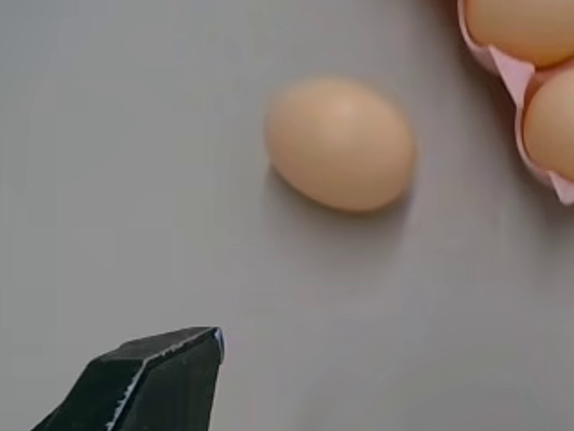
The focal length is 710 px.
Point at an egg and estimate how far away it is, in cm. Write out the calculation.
Location: (339, 142)
Endpoints: (266, 144), (415, 144)
Size in the image = 415 − 266 = 149 px
Physical size ≈ 4.6 cm
Distance from the camera = focal length × physical size ÷ size in the image = 710 × 4.6 ÷ 149 = 21.9 cm
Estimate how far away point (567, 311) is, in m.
0.24
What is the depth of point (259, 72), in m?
0.24
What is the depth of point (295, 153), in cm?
21.2
